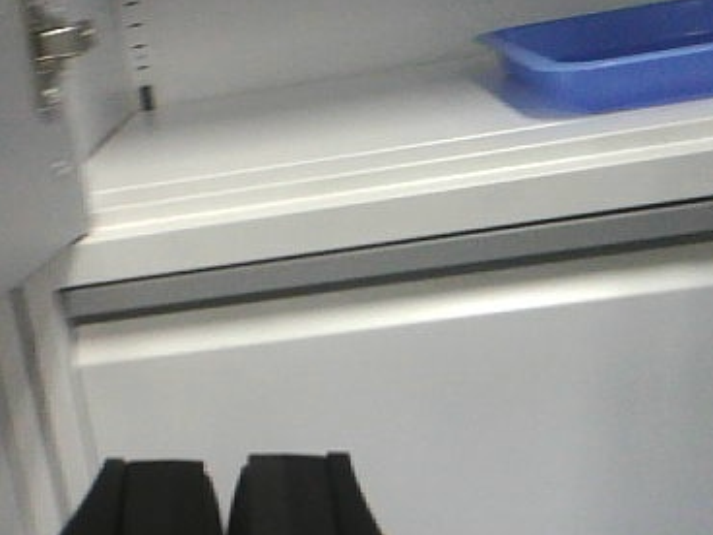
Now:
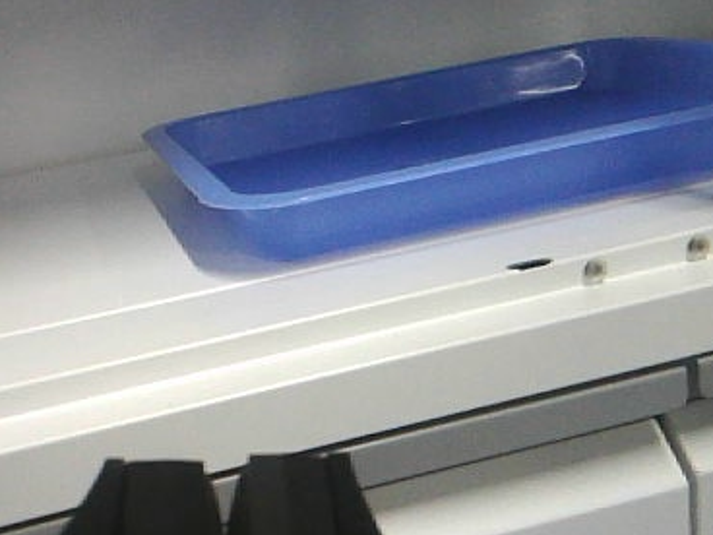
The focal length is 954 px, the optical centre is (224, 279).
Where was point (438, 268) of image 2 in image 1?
[705, 111]
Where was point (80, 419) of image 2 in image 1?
[462, 181]
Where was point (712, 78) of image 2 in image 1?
out of view
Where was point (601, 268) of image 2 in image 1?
out of view
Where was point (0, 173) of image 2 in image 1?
[355, 72]
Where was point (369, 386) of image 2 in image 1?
[647, 173]
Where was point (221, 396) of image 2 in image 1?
[550, 172]
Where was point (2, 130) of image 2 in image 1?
[360, 38]
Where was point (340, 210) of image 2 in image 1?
[636, 74]
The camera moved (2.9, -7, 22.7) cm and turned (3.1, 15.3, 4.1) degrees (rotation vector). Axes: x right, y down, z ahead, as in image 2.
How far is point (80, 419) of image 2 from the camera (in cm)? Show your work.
Same point in image 1: (462, 181)
Lens distortion: small
With the camera's turn undone = (462, 181) rotated by (-3.1, -15.3, -4.1) degrees = (197, 228)
Disparity in y = 228 - 419 = -191 px
Pixels from centre = 228 - 279 = -51 px
Depth = (focal length * move down - pixels from centre * move ahead) / disparity = (954 * (-7) - (-51) * 22.7) / (-191) = (-6678 - (-1157.7)) / (-191) = -5520.3 / (-191) = 28.9 cm
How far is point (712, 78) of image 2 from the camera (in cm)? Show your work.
Same point in image 1: out of view, so can't triangulate
Depth by eye ≈ 54.3 cm
